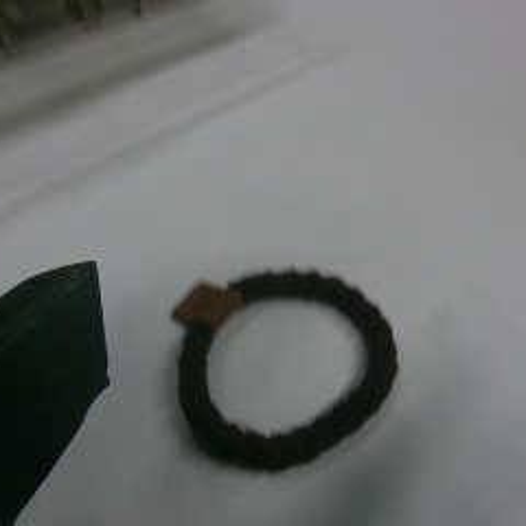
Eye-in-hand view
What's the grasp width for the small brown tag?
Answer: 16 mm.
